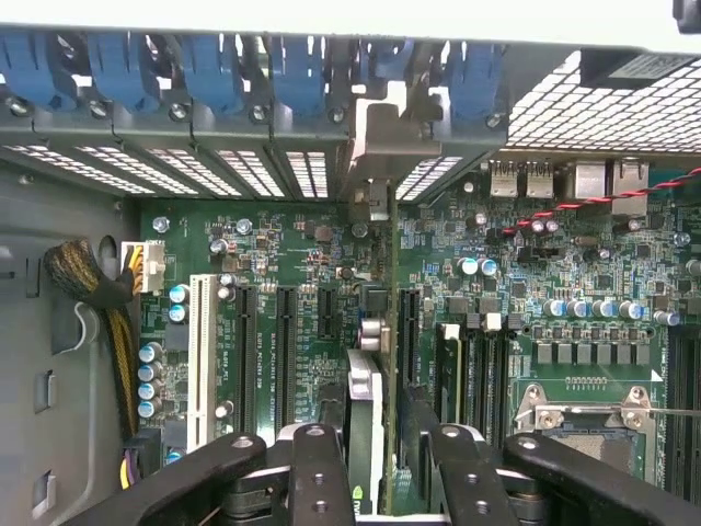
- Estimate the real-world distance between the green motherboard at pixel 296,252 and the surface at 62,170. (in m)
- Approximately 0.105 meters.
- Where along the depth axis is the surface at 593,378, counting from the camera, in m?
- Depth: 0.224 meters.
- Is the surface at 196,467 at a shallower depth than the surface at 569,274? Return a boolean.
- true
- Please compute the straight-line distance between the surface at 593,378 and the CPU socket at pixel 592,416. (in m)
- roughly 0.020 meters
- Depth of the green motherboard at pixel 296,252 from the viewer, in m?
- Depth: 0.220 meters.
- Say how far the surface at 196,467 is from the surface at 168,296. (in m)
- roughly 0.146 meters
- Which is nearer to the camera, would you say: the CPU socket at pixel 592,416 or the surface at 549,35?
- The surface at 549,35, it seems.
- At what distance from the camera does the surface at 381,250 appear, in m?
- Close to 0.221 meters.
